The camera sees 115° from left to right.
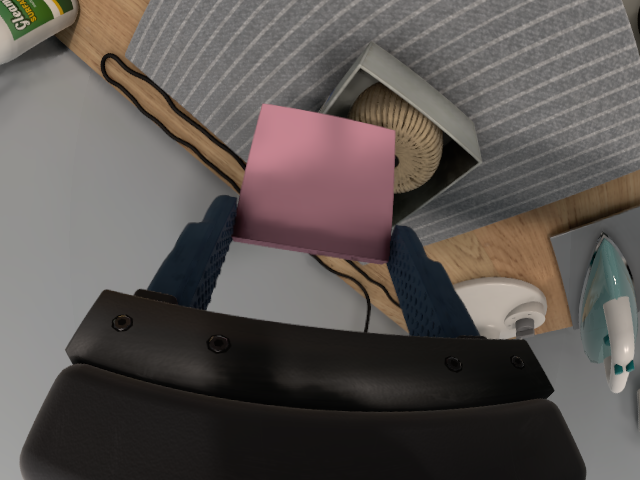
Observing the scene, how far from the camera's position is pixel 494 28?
17.2 centimetres

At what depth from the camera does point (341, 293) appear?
0.521 m

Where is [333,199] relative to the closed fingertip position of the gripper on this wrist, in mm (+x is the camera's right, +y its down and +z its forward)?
(9, -14, 2)

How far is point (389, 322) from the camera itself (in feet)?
1.947

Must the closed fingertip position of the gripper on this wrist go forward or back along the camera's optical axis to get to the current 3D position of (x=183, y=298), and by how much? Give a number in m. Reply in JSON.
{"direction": "back", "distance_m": 0.071}

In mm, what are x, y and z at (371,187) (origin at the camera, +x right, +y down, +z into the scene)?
(26, -27, 159)

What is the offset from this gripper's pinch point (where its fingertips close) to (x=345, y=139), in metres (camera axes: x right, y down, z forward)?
(0.016, -0.048, 0.011)

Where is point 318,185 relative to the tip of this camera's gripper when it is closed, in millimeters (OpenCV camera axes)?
(2, -21, 2)

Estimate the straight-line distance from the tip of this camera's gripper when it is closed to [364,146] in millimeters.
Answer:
53

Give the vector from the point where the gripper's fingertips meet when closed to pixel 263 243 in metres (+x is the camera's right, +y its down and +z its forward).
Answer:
(-0.024, 0.007, -0.006)

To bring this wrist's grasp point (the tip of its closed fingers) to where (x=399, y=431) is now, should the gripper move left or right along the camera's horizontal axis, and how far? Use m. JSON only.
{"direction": "right", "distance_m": 0.016}

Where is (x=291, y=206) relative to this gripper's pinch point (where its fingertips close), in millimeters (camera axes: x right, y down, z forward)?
(-11, -10, -3)

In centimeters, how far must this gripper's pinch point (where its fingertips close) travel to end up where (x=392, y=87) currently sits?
10.7

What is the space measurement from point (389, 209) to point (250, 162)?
7.3 cm

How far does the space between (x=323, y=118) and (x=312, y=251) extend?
0.239ft

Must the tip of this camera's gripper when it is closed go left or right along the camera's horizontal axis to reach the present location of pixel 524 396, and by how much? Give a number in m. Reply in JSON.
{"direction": "right", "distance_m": 0.050}

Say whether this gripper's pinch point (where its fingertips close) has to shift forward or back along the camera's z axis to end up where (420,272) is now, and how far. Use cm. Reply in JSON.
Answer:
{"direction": "back", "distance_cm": 3.4}

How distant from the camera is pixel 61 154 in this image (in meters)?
0.264

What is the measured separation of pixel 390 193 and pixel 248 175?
0.072 metres

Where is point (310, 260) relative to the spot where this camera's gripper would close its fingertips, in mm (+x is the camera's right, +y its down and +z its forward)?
(-12, 37, 340)
